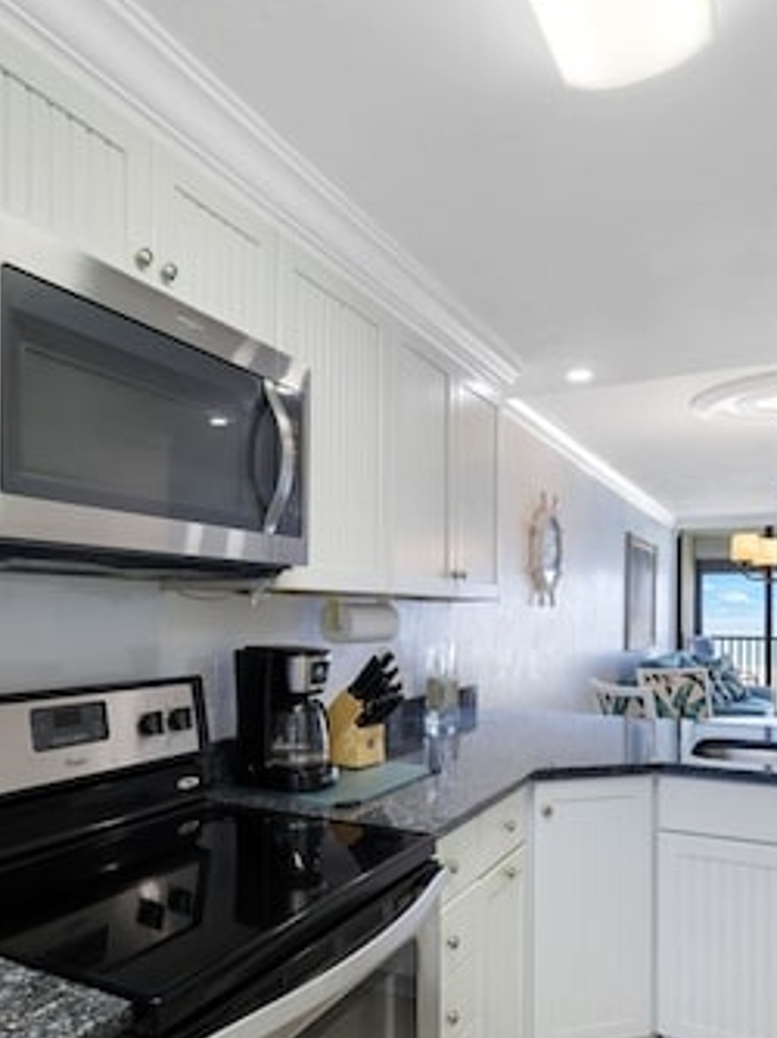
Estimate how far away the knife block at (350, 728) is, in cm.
223.4
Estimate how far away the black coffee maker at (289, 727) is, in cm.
200.4
